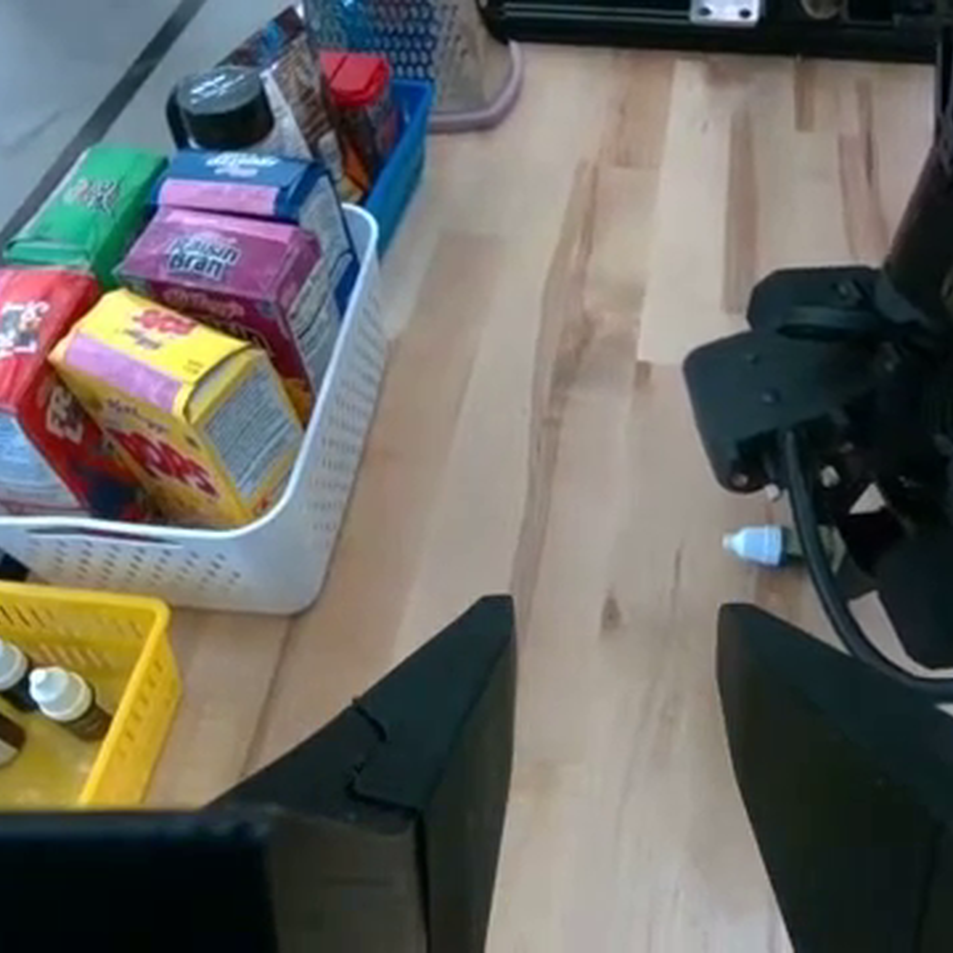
1. To push the yellow bin at pixel (x=83, y=631) off the farther of the photo's left and right edges, which side of it do I poke, left or right?
A) right
B) left
B) left
2. Suppose the yellow bin at pixel (x=83, y=631) gets flicked horizontally so it crosses the whole picture before leaving. Does it go right or left?
A) right
B) left
A) right
3. Where would you grab the white bin at pixel (x=242, y=570), its left or right side, to pull it out toward the nearest side edge of the image?
A) left
B) right
A) left
